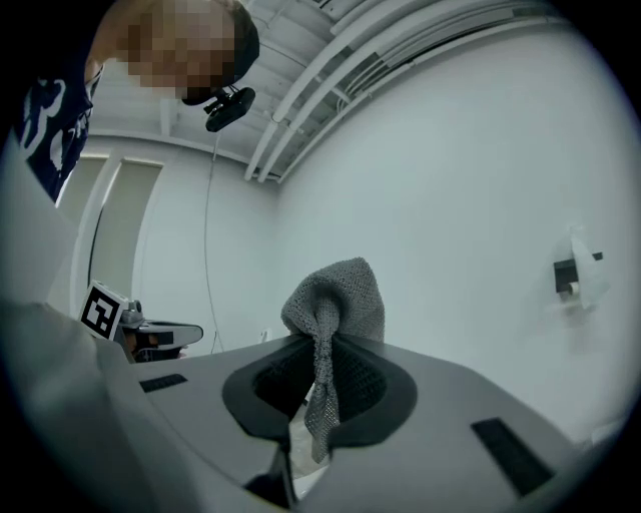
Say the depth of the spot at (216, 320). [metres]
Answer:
About 1.420 m.
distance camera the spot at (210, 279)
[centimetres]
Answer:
About 149.3 cm.
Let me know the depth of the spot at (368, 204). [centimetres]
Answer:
About 92.7 cm.
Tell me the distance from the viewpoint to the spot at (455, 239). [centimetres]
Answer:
About 53.2 cm.
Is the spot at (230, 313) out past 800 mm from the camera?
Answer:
Yes.
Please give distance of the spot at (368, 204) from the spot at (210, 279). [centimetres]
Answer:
About 177.6 cm.
